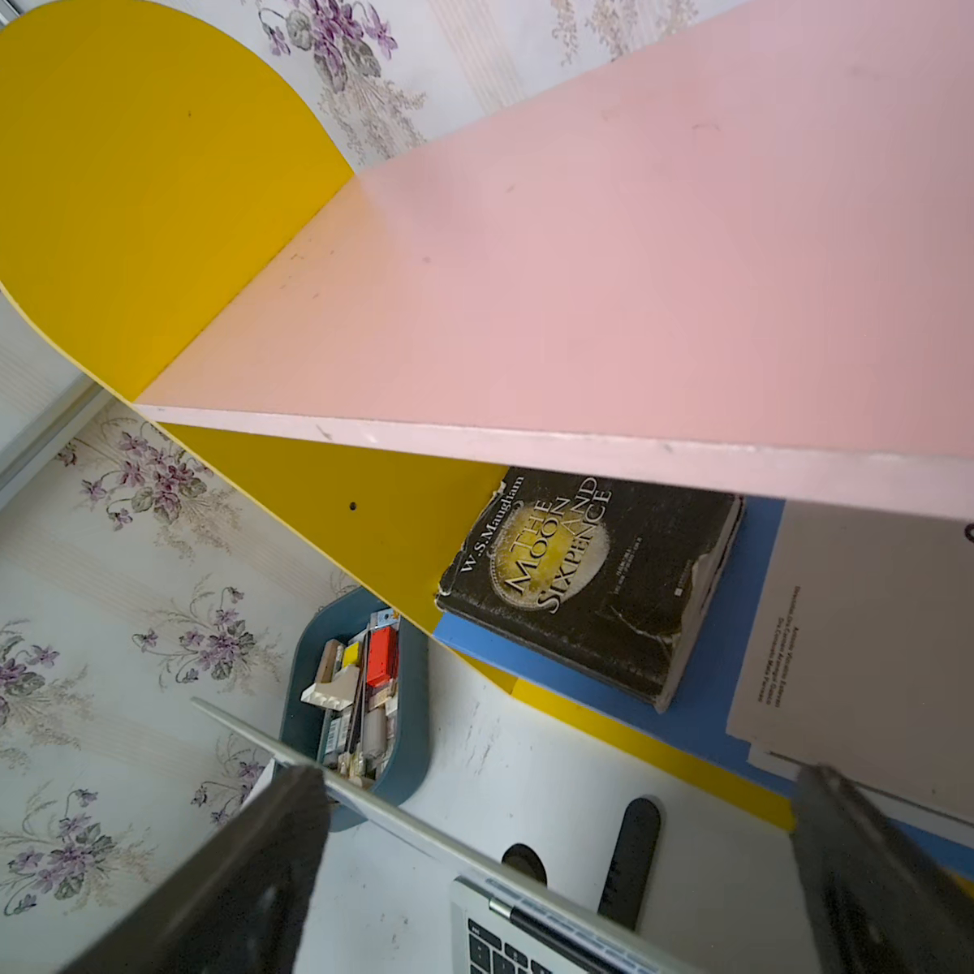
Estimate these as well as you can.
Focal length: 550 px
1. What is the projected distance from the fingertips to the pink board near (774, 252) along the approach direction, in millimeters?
It's 59 mm.
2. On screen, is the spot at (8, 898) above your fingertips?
No.
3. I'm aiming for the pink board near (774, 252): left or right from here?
Right, as far as I can tell.
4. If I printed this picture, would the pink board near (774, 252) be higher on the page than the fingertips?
Yes.
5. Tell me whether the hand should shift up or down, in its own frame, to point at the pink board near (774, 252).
Go up.
